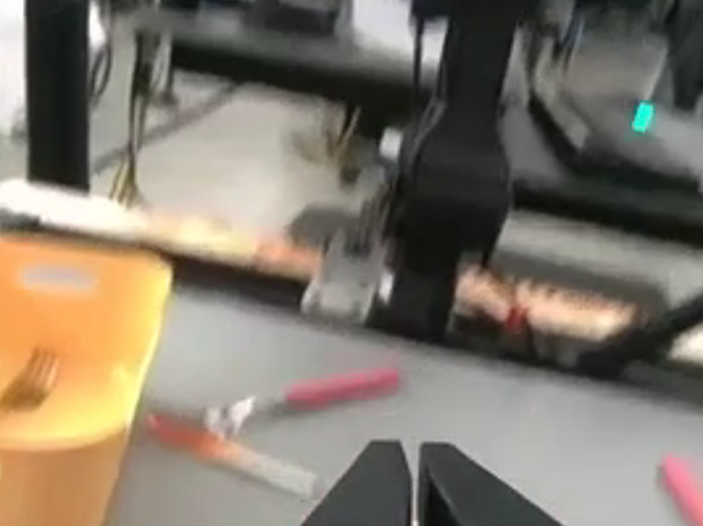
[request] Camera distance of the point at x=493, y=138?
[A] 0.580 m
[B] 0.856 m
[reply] A
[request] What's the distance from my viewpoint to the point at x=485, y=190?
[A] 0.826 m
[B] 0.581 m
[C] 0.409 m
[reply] B
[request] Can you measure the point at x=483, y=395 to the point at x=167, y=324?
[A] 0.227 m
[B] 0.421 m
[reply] A
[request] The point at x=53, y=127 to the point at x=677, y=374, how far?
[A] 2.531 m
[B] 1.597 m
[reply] B
